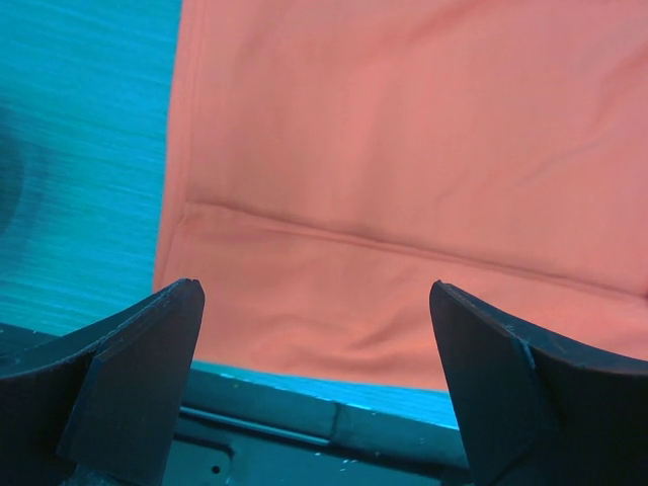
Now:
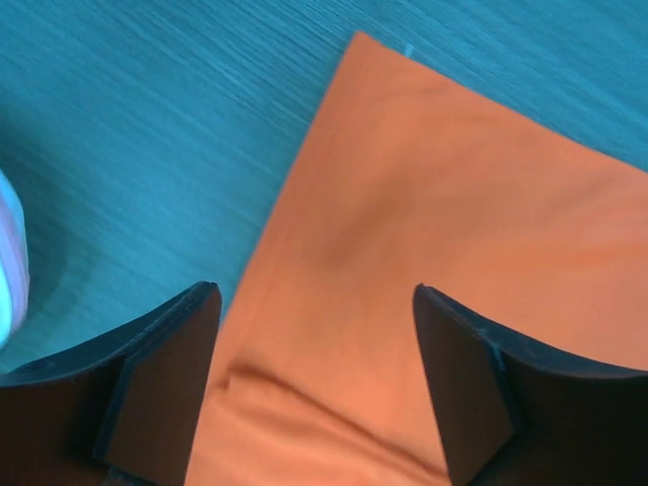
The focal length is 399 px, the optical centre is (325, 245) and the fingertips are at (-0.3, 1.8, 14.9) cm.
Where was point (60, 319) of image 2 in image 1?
[33, 218]
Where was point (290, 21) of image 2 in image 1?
out of view
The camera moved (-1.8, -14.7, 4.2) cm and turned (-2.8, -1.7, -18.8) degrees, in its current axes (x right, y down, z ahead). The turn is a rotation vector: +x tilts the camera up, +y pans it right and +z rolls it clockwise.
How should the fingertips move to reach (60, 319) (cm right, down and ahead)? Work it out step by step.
Same point in image 1: (33, 218)
Lens distortion: small
With the camera's turn undone = (33, 218) rotated by (2.8, 1.7, 18.8) degrees = (75, 109)
Parallax in y = 109 - 319 = -210 px
Pixels from centre = 109 - 245 = -136 px
Depth = (focal length * move down - pixels from centre * move ahead) / parallax = (399 * (-14.7) - (-136) * 4.2) / (-210) = (-5865.3 - (-571.2)) / (-210) = -5294.1 / (-210) = 25.2 cm
Right of the camera: about -17.0 cm
Down from the camera: about 4.8 cm
From the fingertips = (right, down, depth) - fingertips = (-17.0, 4.8, 25.2) - (-0.3, 1.8, 14.9) = (-16.7, 3.0, 10.3) cm
Between the fingers? no
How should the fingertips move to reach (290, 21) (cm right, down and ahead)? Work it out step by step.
Same point in image 1: out of view, so can't triangulate
Depth by eye: about 22.8 cm
Right of the camera = (x - centre x) * depth / focal length = (290 - 325) * 22.8 / 399 = -2.0 cm
Down from the camera = (y - centre y) * depth / focal length = (21 - 245) * 22.8 / 399 = -12.8 cm
From the fingertips = (right, down, depth) - fingertips = (-2.0, -12.8, 22.8) - (-0.3, 1.8, 14.9) = (-1.7, -14.6, 7.9) cm
Between the fingers? no
